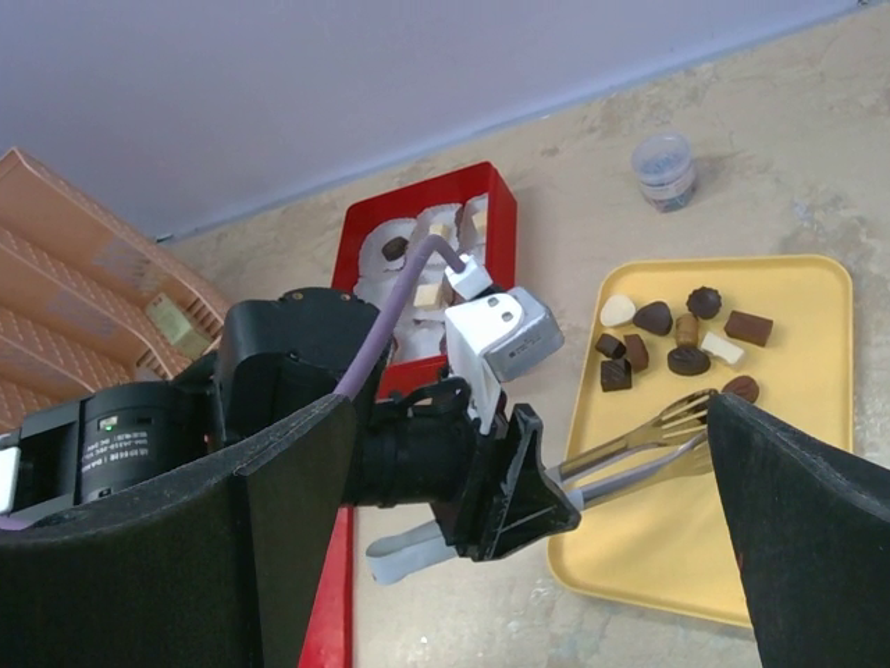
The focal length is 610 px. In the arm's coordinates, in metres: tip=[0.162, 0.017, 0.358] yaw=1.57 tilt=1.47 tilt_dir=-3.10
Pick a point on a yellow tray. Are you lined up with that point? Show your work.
Yellow tray: at (644, 555)
Spot straight below the gripper: (719, 612)
Offset right in the image ≈ -0.050 m
Offset up in the image ≈ 0.044 m
Image right, in the arm's axes = (cos(yaw), sin(yaw)) = (cos(1.57), sin(1.57)) = (0.001, 1.000)
Image up, in the arm's axes = (-sin(yaw), cos(yaw)) = (-1.000, 0.001)
Move = offset right × image right + offset up × image up = -0.050 × (0.001, 1.000) + 0.044 × (-1.000, 0.001) = (-0.044, -0.050) m
Goal = tip + move = (0.162, 0.017) + (-0.044, -0.050) = (0.118, -0.033) m
Distance to move = √((-0.044)² + (-0.050)²) = 0.067 m
Lined up (within 0.02 m)? 0.067 ≥ 0.02, so no
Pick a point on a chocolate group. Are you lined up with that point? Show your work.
Chocolate group: at (707, 298)
Spot straight below the gripper: (719, 612)
Offset right in the image ≈ 0.033 m
Offset up in the image ≈ 0.248 m
Image right, in the arm's axes = (cos(yaw), sin(yaw)) = (cos(1.57), sin(1.57)) = (0.001, 1.000)
Image up, in the arm's axes = (-sin(yaw), cos(yaw)) = (-1.000, 0.001)
Move = offset right × image right + offset up × image up = 0.033 × (0.001, 1.000) + 0.248 × (-1.000, 0.001) = (-0.248, 0.033) m
Goal = tip + move = (0.162, 0.017) + (-0.248, 0.033) = (-0.086, 0.050) m
Distance to move = √((-0.248)² + 0.033²) = 0.250 m
Lined up (within 0.02 m)? 0.250 ≥ 0.02, so no
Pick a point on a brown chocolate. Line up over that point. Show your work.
Brown chocolate: at (747, 327)
Spot straight below the gripper: (719, 612)
Offset right in the image ≈ 0.060 m
Offset up in the image ≈ 0.215 m
Image right, in the arm's axes = (cos(yaw), sin(yaw)) = (cos(1.57), sin(1.57)) = (0.001, 1.000)
Image up, in the arm's axes = (-sin(yaw), cos(yaw)) = (-1.000, 0.001)
Move = offset right × image right + offset up × image up = 0.060 × (0.001, 1.000) + 0.215 × (-1.000, 0.001) = (-0.215, 0.060) m
Goal = tip + move = (0.162, 0.017) + (-0.215, 0.060) = (-0.053, 0.077) m
Distance to move = √((-0.215)² + 0.060²) = 0.223 m
Lined up before moving (within 0.02 m)? 0.223 ≥ 0.02, so no
